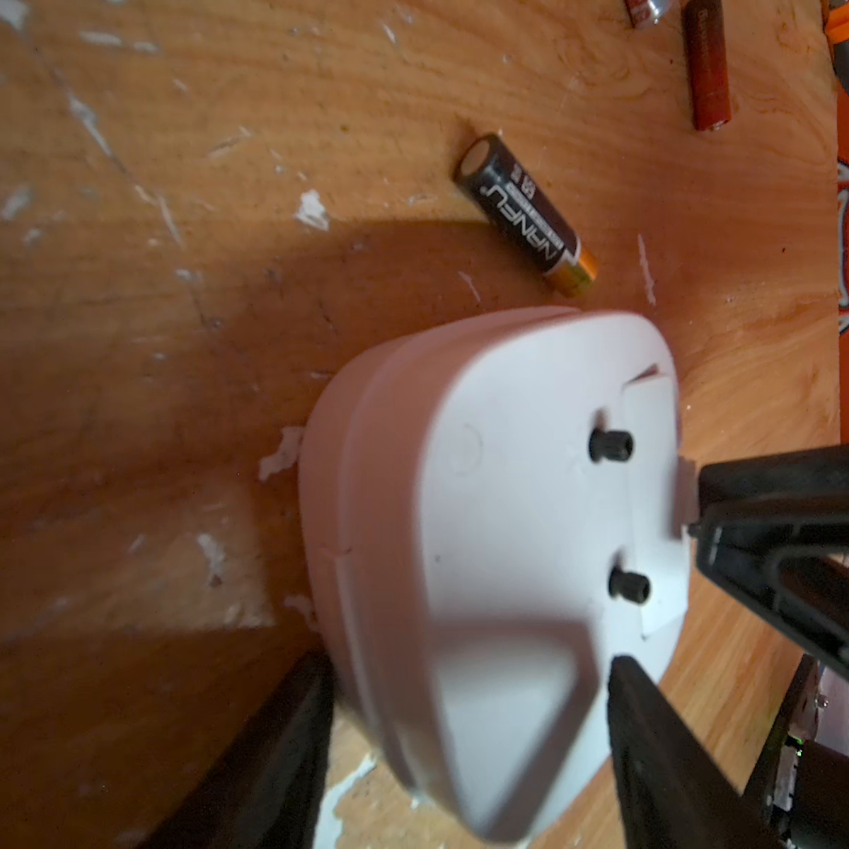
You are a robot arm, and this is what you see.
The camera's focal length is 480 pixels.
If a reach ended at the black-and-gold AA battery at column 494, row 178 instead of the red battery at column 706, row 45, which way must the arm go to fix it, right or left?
right
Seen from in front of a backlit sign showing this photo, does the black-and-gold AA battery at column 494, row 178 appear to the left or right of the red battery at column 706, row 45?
left
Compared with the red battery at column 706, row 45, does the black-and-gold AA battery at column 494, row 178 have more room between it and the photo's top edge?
yes
